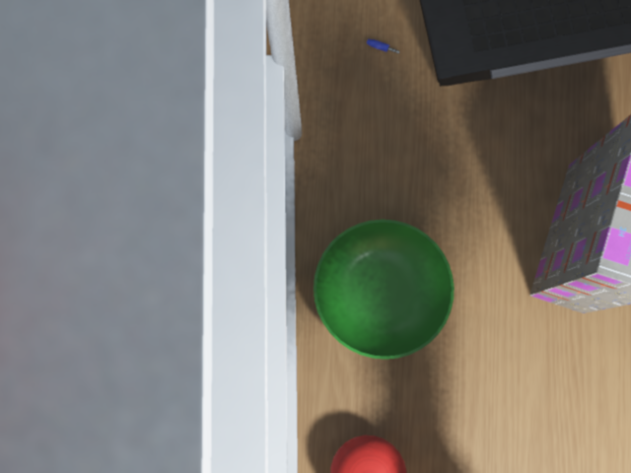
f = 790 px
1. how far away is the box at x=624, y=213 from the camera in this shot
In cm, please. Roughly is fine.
About 66 cm.
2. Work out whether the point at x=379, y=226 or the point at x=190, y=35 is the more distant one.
The point at x=379, y=226.
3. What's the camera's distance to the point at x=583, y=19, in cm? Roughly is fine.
About 90 cm.
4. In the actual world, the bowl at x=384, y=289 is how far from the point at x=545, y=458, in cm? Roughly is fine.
About 24 cm.
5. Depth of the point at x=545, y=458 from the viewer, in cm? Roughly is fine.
About 83 cm.
